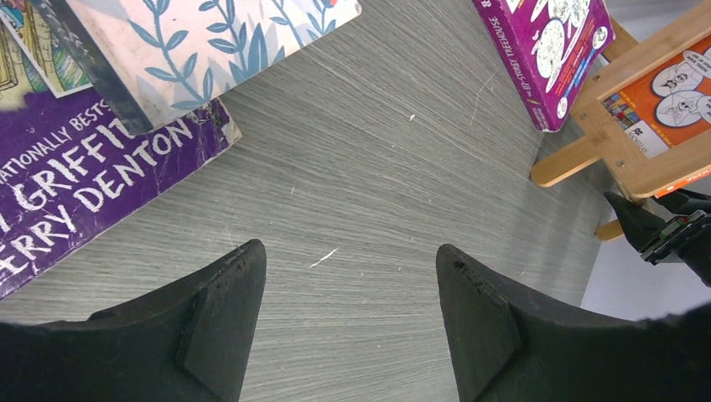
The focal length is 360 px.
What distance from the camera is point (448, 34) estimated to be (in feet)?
0.919

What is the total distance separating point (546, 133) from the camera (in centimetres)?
43.3

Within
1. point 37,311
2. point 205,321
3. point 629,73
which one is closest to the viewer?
point 205,321

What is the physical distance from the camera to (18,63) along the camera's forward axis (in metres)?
0.114

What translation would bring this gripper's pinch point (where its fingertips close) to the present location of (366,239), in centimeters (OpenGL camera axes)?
(1.1, -0.9, -12.2)

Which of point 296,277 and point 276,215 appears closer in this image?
point 276,215

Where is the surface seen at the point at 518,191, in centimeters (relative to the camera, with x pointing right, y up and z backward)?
(18.9, 1.4, -41.9)

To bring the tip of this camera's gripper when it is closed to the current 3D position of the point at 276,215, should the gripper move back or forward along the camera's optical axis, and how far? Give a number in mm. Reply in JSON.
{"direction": "forward", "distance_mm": 67}

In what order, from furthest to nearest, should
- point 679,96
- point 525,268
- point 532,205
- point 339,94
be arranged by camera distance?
point 525,268 > point 532,205 > point 679,96 > point 339,94

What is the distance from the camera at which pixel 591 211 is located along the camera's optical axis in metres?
0.619

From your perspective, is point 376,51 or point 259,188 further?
point 376,51

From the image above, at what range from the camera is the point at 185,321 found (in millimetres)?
78

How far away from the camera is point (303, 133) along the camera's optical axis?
0.216m

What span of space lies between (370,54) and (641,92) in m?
0.306

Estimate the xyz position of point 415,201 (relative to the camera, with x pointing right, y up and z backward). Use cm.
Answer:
(5.0, 0.2, -29.9)

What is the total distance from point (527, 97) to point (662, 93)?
0.124m

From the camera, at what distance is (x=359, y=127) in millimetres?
243

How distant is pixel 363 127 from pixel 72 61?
160 mm

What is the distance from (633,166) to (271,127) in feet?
1.186

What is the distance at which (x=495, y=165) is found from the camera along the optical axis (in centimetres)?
37.1

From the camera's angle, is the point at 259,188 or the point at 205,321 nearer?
the point at 205,321

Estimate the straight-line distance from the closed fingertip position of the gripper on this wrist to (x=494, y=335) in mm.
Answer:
74

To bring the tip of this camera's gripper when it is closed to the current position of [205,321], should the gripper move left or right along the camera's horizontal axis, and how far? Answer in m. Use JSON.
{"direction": "left", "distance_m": 0.034}

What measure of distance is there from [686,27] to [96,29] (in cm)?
46.7

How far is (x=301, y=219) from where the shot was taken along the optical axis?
230mm

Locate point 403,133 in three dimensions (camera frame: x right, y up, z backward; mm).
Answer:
(36, 52, -272)

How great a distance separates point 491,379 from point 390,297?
224 mm
